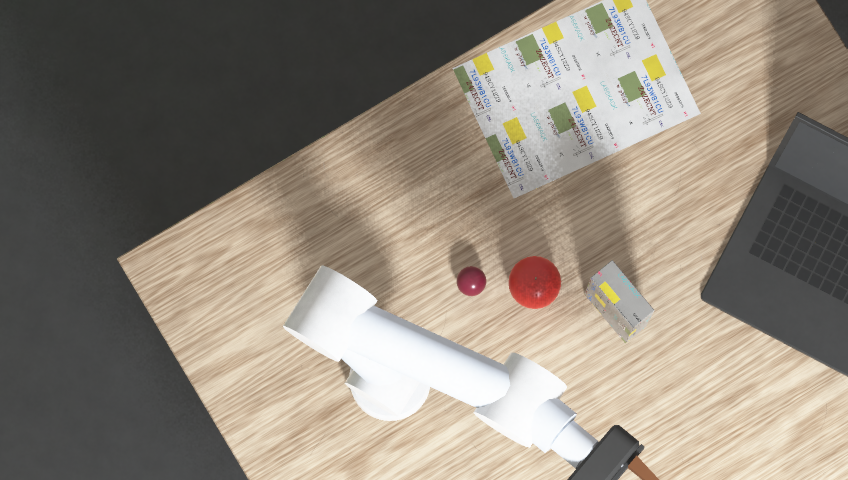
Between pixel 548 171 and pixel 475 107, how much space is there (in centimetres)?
14.0

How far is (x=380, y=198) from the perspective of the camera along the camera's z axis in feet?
16.07

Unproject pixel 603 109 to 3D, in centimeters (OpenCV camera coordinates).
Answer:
(25.9, -18.8, 491.9)

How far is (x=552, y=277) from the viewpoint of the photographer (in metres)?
4.82

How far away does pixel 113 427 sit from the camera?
18.477 feet

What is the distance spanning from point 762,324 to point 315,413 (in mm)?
648

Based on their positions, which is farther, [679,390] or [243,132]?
[243,132]

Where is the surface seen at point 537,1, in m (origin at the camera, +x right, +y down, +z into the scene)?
(0.191, -0.401, 5.747)

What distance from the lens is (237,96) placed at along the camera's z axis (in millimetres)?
5720

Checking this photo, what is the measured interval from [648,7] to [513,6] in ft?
2.70

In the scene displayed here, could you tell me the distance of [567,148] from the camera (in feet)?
16.11

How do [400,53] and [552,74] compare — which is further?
[400,53]

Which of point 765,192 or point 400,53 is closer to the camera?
point 765,192

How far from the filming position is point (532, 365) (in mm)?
4523

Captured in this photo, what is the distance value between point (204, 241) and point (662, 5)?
2.443 ft

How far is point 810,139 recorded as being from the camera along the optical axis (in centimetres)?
474.8

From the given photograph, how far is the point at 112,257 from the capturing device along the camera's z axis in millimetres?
5676

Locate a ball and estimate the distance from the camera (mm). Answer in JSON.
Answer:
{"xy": [471, 281], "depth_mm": 4837}
